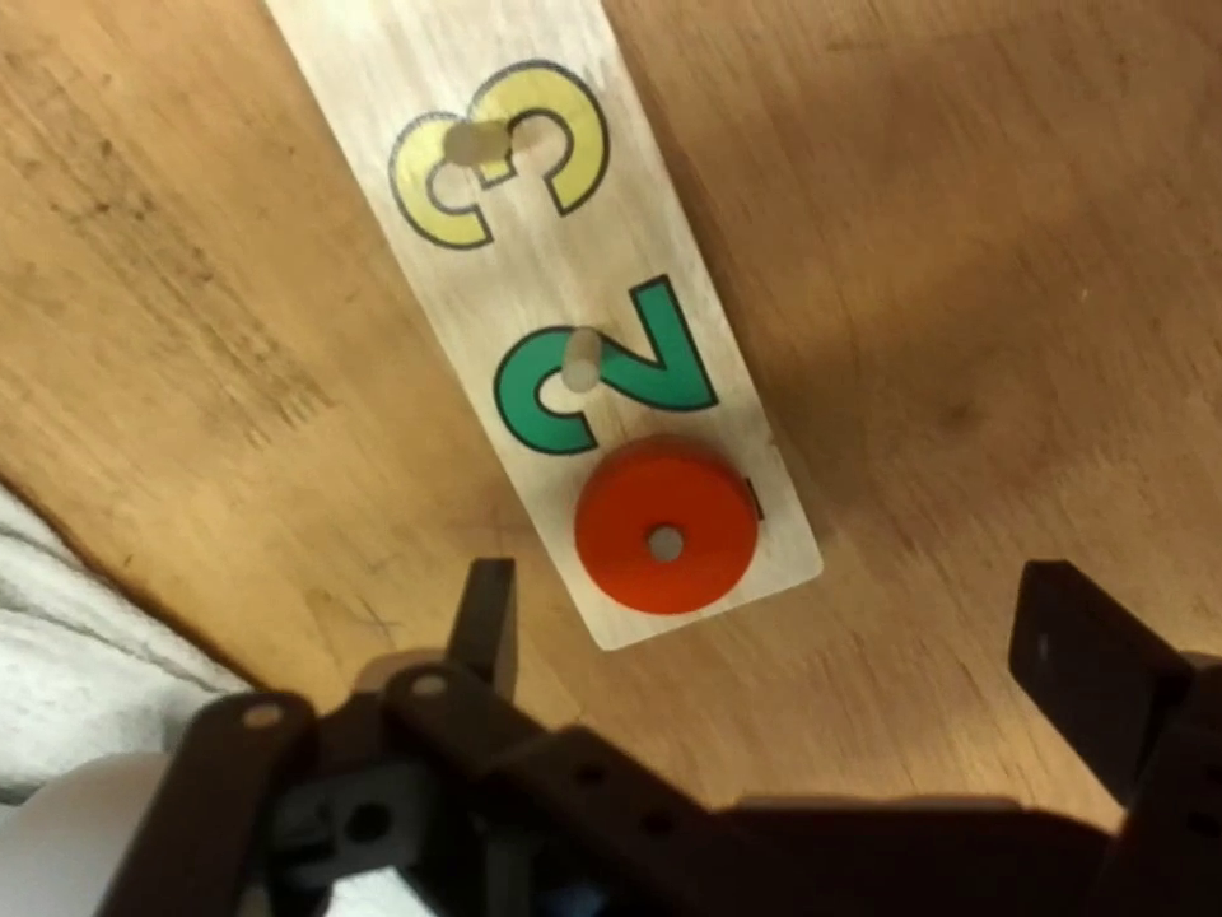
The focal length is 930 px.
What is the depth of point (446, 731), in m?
0.11
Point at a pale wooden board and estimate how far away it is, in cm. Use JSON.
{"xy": [400, 59], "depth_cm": 17.5}
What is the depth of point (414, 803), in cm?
11.4
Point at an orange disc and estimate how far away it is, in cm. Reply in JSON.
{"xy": [666, 526], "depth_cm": 18.0}
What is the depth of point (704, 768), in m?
0.23
